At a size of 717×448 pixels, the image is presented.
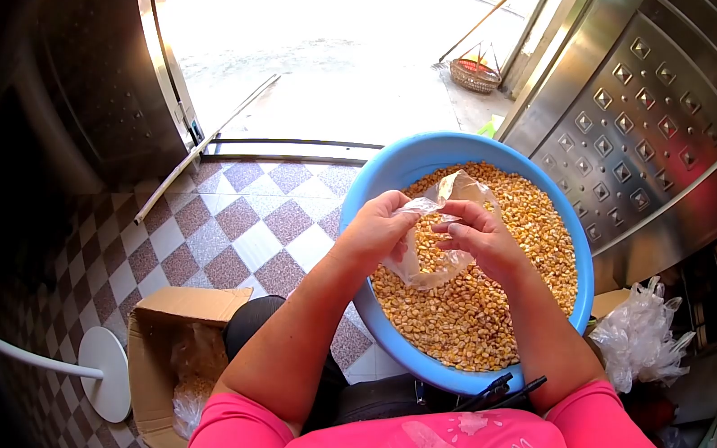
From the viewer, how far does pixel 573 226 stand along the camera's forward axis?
41.9cm

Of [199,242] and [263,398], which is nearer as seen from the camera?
[263,398]

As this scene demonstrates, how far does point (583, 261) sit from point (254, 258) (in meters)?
0.897

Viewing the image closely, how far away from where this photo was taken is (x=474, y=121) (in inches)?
63.13

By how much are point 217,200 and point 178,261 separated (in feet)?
0.896

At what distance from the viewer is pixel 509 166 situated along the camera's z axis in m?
0.488

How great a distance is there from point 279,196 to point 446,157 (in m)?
0.669

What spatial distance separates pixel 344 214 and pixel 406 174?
16.4cm

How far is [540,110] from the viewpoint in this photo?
66.4 centimetres

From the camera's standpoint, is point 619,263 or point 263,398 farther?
point 619,263

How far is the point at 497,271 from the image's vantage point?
313mm

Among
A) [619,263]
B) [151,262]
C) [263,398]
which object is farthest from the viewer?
[151,262]

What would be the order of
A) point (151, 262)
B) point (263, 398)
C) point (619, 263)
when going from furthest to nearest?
point (151, 262), point (619, 263), point (263, 398)

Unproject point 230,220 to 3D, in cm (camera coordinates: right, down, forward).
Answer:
(-46.1, -1.5, 92.0)

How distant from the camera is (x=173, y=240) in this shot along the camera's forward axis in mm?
845

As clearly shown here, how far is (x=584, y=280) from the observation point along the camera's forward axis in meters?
0.367

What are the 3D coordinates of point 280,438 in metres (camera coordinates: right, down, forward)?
(-0.088, 0.212, 0.209)

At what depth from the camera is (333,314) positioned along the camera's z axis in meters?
0.295

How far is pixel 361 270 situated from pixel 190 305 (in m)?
0.460

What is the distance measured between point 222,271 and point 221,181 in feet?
1.219

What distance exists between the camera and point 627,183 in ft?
1.491

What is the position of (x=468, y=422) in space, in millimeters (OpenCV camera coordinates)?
(101, 196, 203)
